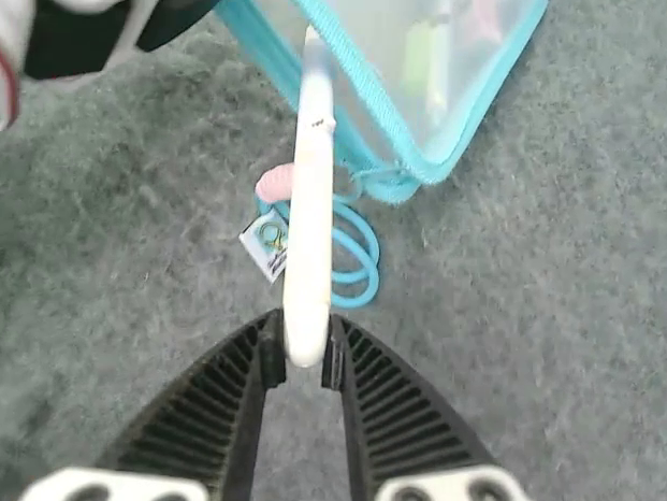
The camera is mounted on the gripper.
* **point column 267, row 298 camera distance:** 10.1 inches
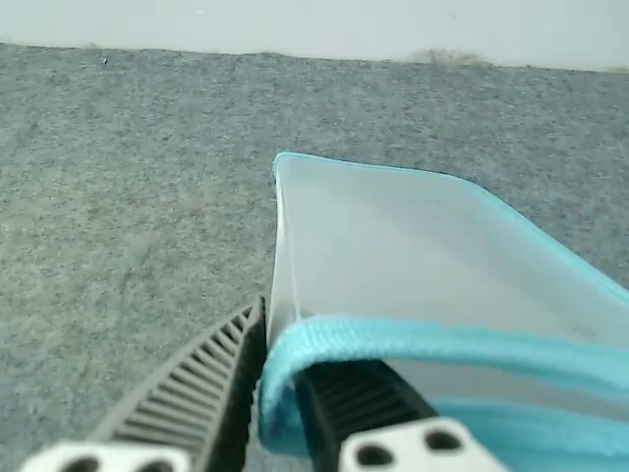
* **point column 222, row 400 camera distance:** 3.5 inches
